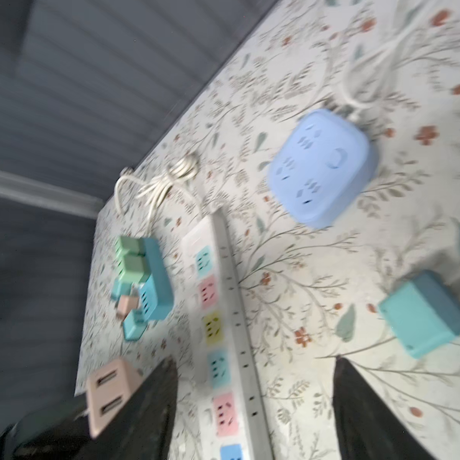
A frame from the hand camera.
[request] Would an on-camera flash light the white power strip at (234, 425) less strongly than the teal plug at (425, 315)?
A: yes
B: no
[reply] A
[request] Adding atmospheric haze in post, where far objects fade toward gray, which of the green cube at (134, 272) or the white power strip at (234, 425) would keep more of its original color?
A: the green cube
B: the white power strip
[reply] B
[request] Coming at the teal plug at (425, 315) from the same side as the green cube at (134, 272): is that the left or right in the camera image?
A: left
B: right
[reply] A
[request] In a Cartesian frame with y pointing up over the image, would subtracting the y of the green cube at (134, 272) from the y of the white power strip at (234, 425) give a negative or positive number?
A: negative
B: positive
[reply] A
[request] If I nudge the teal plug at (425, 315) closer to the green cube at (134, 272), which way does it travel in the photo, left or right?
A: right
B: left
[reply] B
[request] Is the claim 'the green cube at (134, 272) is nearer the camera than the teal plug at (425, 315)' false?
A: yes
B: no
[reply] A
